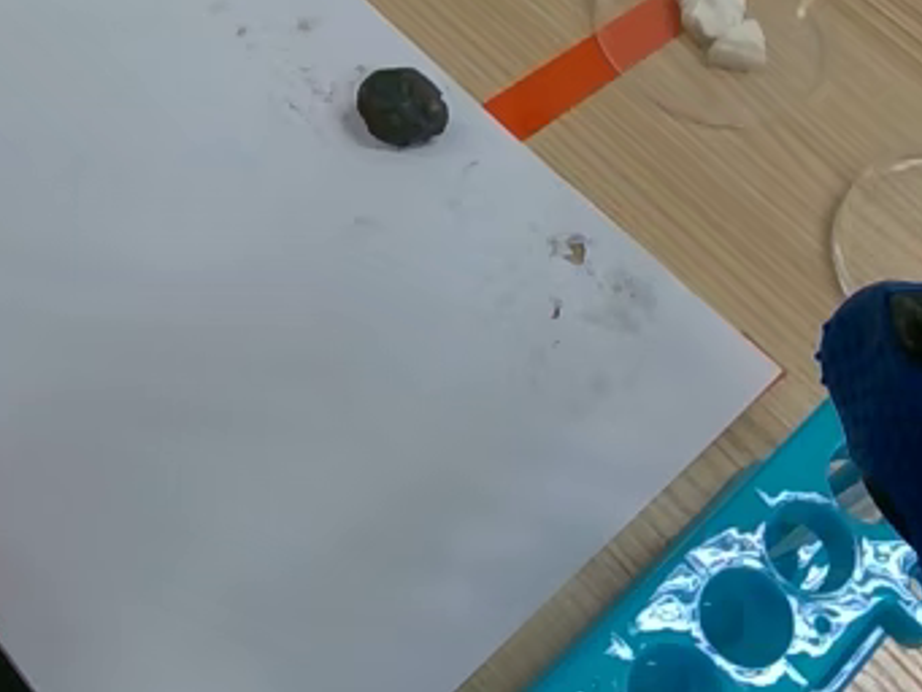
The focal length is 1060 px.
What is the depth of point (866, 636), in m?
0.28
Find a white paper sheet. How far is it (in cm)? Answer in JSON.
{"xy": [325, 404], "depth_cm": 30.3}
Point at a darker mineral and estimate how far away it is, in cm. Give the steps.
Position in the image: (404, 109)
Endpoints: (358, 108), (447, 108)
Apparent size = 447 - 358 = 89 px
Physical size ~ 2.9 cm
Depth = focal length * physical size / apparent size = 1060 * 2.9 / 89 = 34.5 cm
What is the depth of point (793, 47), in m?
0.40
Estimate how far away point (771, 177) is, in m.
0.37
